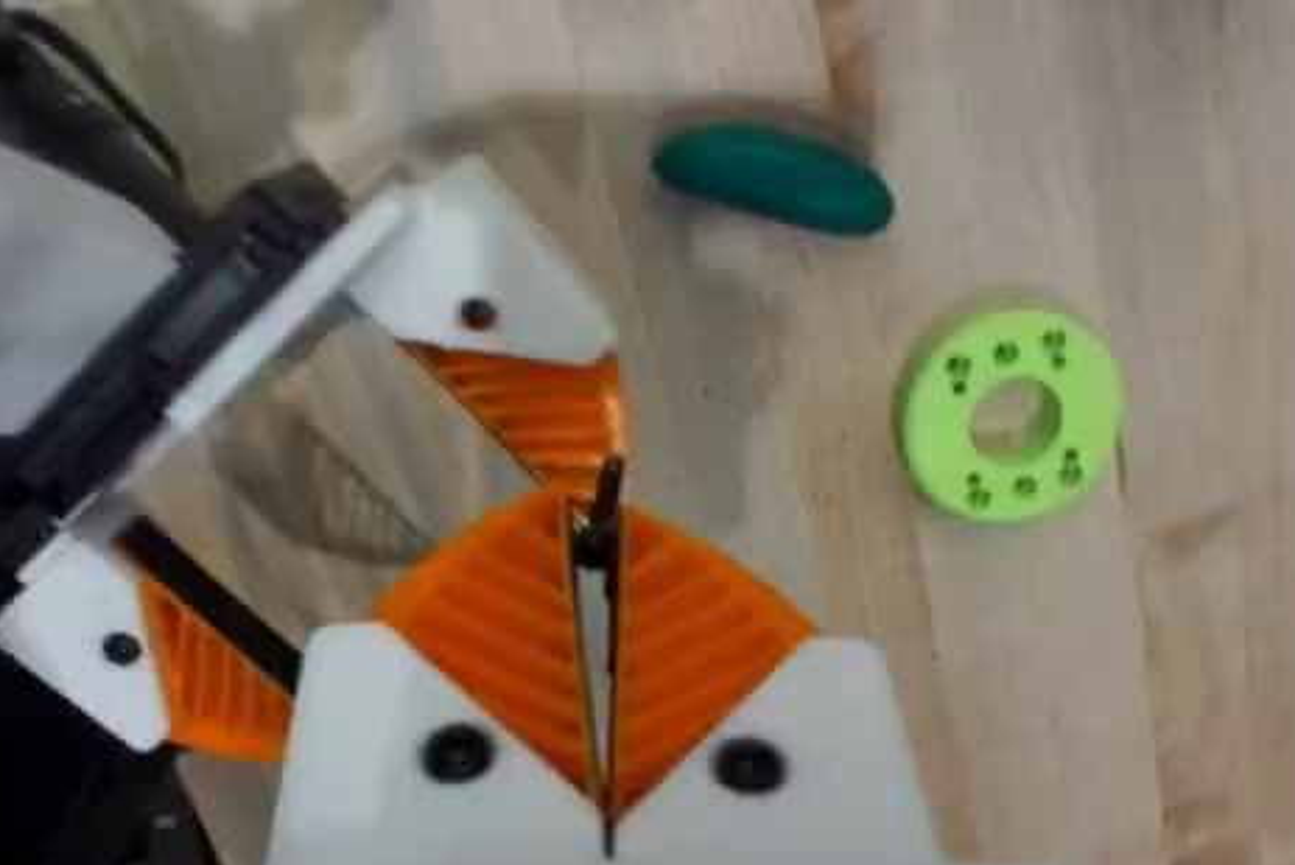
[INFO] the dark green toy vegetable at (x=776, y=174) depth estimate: 367 millimetres.
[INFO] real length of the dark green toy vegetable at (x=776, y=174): 91 millimetres.
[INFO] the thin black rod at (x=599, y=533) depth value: 182 millimetres.
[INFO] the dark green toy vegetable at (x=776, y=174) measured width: 31 millimetres.
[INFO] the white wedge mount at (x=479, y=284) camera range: 230 millimetres.
